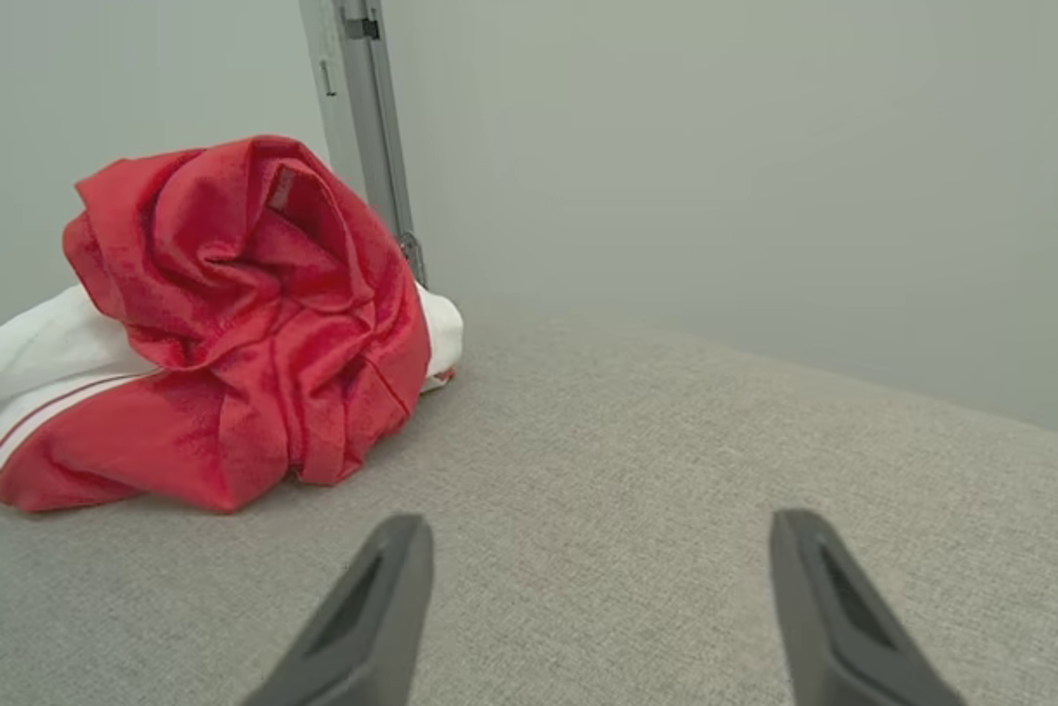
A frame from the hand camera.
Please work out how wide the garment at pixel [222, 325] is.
About 21.1 centimetres.
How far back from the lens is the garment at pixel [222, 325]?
About 38.5 centimetres.
